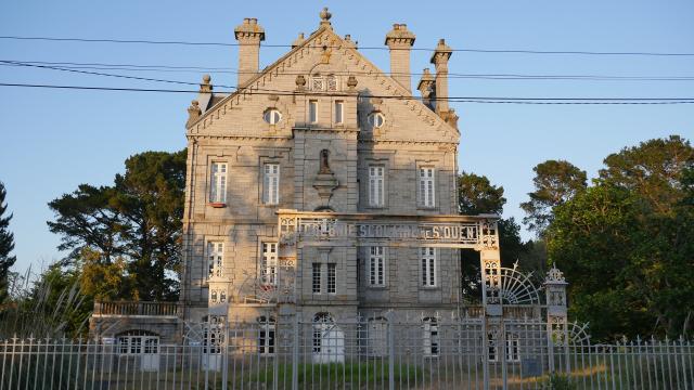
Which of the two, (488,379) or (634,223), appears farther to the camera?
(634,223)

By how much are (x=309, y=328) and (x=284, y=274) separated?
1167cm

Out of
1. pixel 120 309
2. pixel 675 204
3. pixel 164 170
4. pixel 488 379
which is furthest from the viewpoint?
pixel 164 170

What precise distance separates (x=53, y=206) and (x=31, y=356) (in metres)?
37.7

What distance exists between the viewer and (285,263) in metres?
19.7

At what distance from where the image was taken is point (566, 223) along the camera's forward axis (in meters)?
35.4

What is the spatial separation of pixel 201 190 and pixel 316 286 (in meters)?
7.12

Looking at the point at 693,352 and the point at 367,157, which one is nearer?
the point at 693,352

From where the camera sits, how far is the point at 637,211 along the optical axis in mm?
33406

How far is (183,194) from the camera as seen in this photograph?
4866 cm

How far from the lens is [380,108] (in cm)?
3566

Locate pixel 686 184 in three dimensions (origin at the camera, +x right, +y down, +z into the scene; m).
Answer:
(12.63, -0.38, 26.55)

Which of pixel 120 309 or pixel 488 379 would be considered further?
pixel 120 309

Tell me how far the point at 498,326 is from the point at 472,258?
33362mm

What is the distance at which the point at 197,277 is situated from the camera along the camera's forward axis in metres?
32.8

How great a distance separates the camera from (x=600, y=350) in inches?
1061

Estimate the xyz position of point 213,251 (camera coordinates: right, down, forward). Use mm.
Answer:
(-6249, 2657, 33344)

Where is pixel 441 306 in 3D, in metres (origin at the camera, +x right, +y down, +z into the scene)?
(4.42, 5.18, 33.31)

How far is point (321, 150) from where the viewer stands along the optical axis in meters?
33.7

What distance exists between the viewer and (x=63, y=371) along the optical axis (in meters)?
15.1

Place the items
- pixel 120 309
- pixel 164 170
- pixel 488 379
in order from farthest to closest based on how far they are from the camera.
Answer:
1. pixel 164 170
2. pixel 120 309
3. pixel 488 379

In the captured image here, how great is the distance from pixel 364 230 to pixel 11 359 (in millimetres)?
8960

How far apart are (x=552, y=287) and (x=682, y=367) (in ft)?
10.8
